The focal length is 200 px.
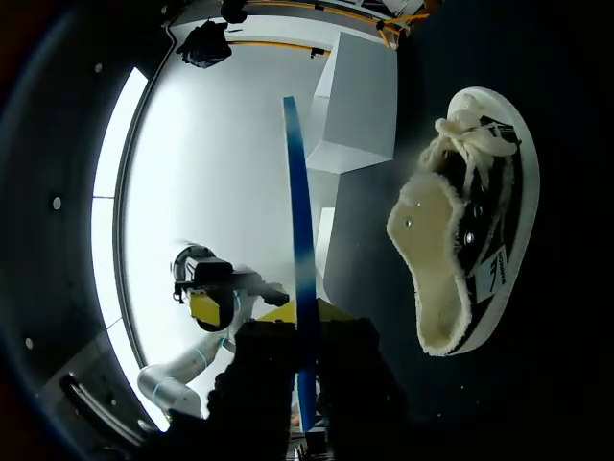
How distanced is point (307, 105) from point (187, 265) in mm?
1560

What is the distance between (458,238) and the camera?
0.09 meters

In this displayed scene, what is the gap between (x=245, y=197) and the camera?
56.79 inches

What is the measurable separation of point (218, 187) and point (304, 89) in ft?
3.48

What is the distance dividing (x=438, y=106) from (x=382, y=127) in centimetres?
13.3

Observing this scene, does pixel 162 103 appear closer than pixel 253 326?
No

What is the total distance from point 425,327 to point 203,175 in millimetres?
1618

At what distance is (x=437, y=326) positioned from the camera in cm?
14.9

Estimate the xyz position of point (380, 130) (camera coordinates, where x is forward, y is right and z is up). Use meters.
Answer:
(0.331, 0.134, 0.185)

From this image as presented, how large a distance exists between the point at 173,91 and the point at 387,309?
2200 mm

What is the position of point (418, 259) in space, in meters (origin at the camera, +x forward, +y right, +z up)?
(0.157, 0.096, -0.027)

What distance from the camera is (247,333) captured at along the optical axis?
0.07m

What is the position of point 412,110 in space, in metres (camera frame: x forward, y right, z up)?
(0.277, 0.181, 0.207)

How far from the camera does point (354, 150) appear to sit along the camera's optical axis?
342 millimetres

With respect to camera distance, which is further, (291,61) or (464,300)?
(291,61)

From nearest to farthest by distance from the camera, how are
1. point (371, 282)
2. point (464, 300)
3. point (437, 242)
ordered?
point (464, 300) < point (437, 242) < point (371, 282)

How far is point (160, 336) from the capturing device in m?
1.41

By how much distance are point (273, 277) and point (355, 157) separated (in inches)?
51.54

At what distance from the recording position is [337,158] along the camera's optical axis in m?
0.45

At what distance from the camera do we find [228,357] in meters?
1.43

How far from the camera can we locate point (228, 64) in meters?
1.28

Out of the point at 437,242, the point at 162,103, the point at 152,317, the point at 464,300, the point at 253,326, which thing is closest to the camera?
the point at 253,326

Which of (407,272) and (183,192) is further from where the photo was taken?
(183,192)
